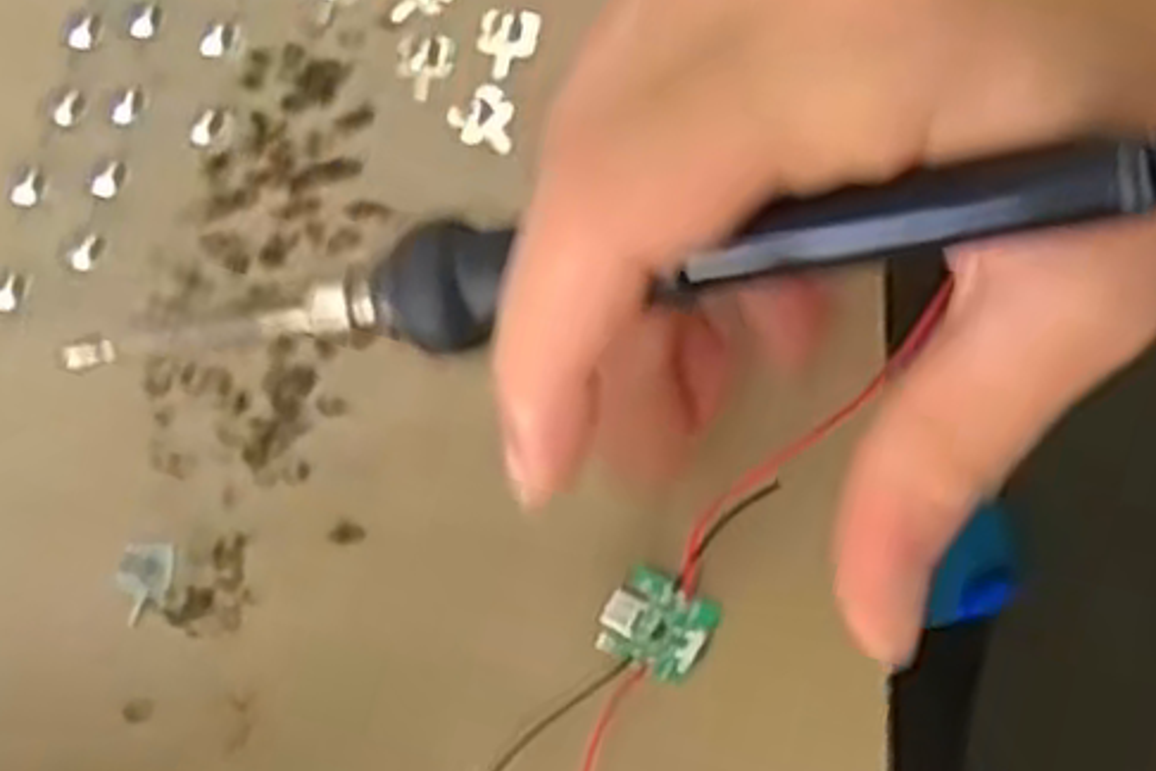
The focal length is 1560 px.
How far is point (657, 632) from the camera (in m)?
0.297
